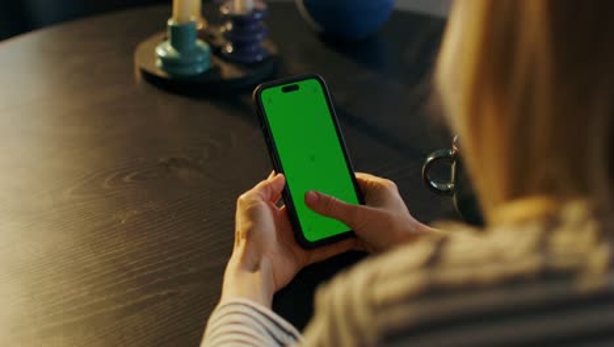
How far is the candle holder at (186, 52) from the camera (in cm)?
114.5
